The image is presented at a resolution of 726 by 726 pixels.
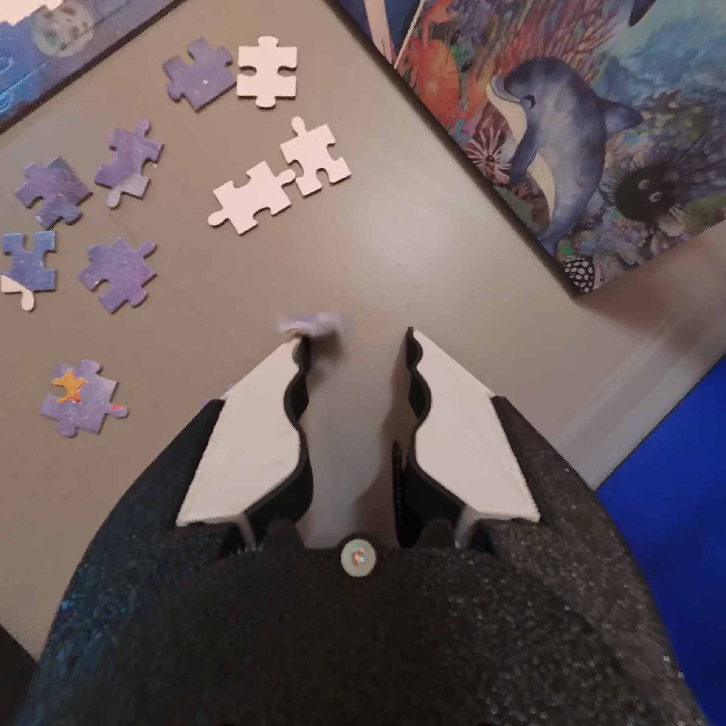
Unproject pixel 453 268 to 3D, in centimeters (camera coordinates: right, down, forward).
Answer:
(4.7, -4.8, 15.6)

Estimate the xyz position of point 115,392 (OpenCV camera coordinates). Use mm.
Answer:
(-125, 15, 154)

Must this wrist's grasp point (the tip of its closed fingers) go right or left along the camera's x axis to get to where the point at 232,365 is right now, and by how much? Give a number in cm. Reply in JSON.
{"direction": "left", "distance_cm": 6.5}

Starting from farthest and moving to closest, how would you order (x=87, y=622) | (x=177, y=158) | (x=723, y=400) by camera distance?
(x=177, y=158) → (x=723, y=400) → (x=87, y=622)

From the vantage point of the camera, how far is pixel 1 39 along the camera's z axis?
0.539 ft

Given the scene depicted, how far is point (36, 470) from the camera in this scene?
0.497 feet

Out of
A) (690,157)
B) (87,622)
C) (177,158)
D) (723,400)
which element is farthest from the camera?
(177,158)

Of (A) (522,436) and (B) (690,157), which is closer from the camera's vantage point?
(A) (522,436)

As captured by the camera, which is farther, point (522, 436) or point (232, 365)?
point (232, 365)

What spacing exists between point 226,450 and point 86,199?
0.578ft

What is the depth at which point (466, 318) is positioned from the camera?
0.15 meters

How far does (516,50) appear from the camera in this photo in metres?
0.12

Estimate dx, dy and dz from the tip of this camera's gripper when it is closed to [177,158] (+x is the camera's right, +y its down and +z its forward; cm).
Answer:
(-9.7, -9.3, 0.9)

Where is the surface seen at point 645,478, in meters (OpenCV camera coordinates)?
(0.121, 0.049, 0.131)

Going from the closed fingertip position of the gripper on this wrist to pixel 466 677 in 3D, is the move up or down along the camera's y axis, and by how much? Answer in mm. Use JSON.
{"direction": "down", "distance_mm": 56}

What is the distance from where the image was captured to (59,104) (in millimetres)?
163

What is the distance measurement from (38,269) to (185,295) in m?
0.08

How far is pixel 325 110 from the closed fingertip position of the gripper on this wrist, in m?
0.12

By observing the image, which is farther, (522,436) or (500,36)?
(500,36)

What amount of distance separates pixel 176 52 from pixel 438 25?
0.452 ft

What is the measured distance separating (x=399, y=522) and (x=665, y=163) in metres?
0.18

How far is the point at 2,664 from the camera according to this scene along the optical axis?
5.47 inches

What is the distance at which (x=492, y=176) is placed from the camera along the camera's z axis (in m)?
0.15

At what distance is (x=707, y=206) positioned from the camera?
0.11 meters

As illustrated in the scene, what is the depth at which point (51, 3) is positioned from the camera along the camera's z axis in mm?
165

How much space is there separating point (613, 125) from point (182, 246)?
195mm

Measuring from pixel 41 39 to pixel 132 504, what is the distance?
0.850 ft
